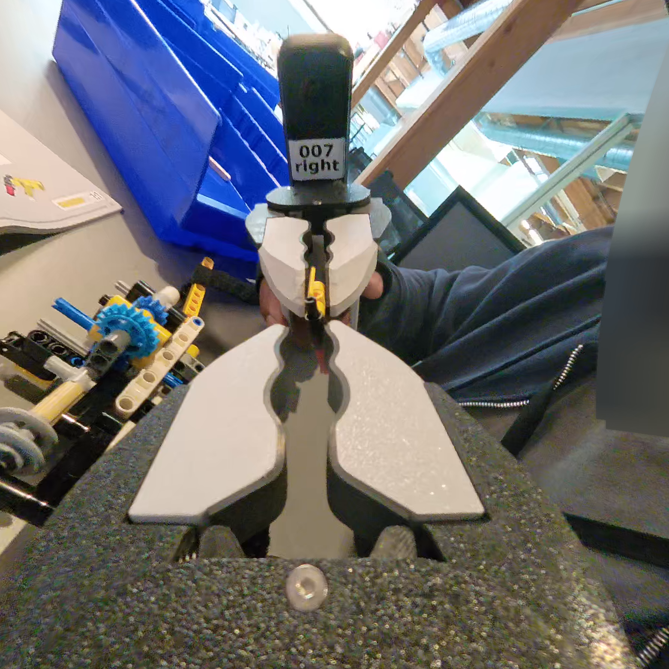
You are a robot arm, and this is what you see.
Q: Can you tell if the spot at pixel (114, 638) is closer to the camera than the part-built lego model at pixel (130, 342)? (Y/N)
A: Y.
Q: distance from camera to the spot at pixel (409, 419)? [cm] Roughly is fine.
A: 8 centimeters.
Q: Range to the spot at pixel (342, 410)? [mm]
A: 86 millimeters.
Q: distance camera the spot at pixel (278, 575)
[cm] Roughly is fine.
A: 5 centimeters.
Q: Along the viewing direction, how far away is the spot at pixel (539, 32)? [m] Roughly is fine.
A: 1.47 meters.
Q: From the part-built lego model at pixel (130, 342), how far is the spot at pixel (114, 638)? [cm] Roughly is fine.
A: 10 centimeters.
